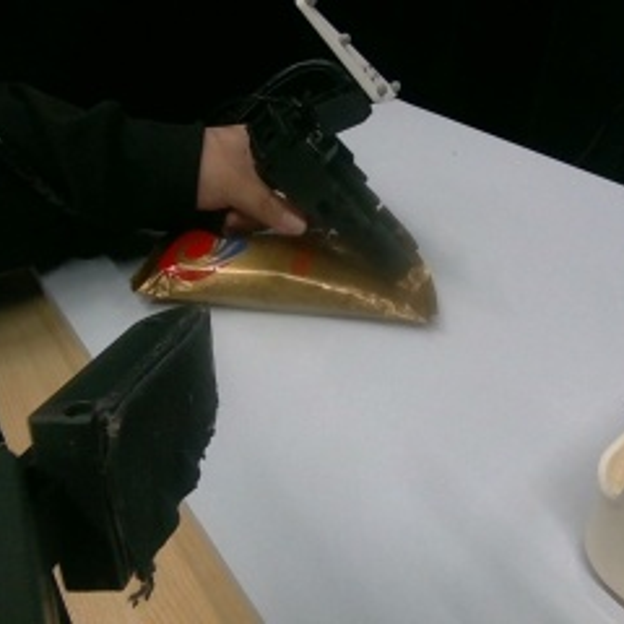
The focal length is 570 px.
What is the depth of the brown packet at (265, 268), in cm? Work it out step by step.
Actual size ≈ 19.4 cm
Endpoints: (148, 258), (433, 284)
Apparent size = sqrt((433 - 148)^2 + (284 - 258)^2) = 286 px
Distance from the camera = focal length * actual size / apparent size = 570 * 19.4 / 286 = 38.7 cm
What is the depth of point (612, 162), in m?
1.652
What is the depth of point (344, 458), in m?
0.277
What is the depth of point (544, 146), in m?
1.770
